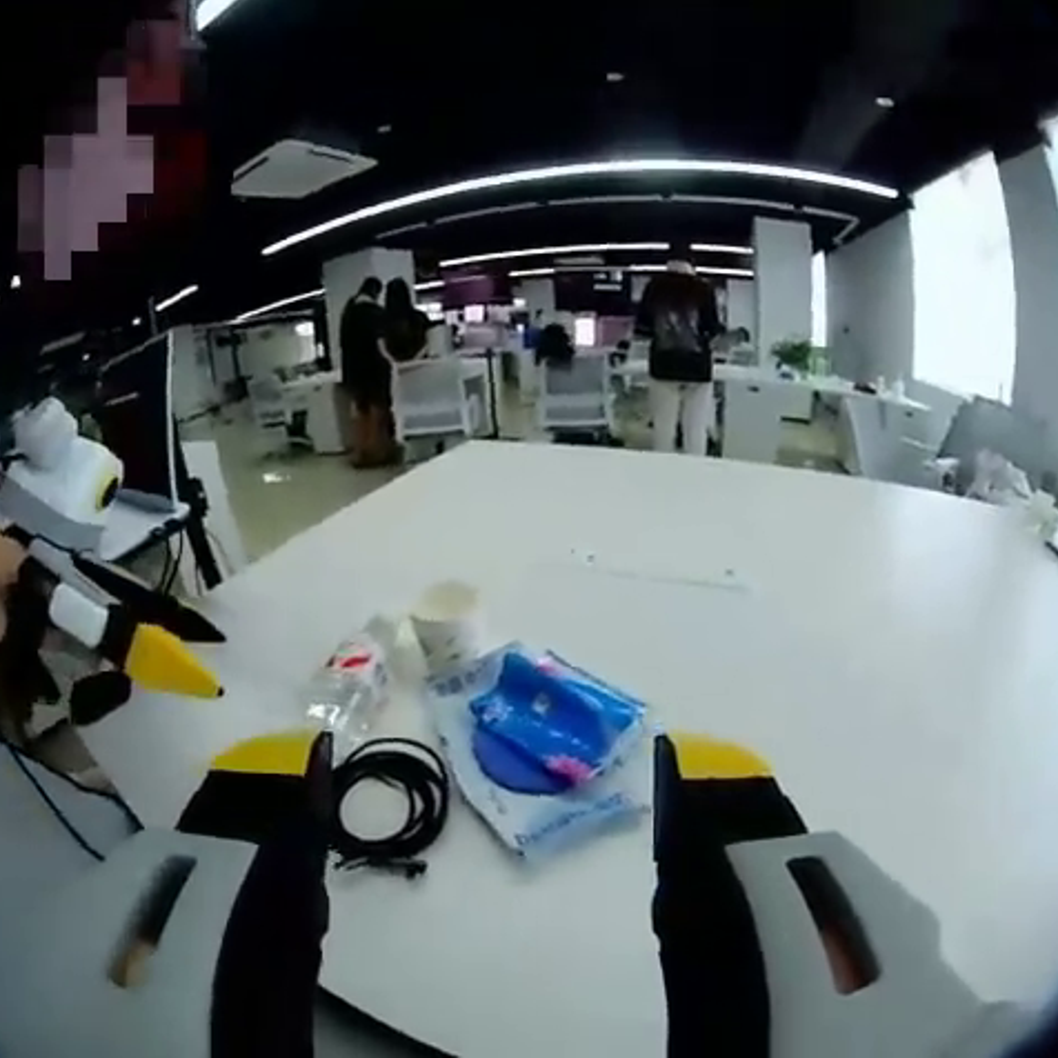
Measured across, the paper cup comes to 0.06 metres.
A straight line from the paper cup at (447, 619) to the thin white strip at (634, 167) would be 4.39 metres long.
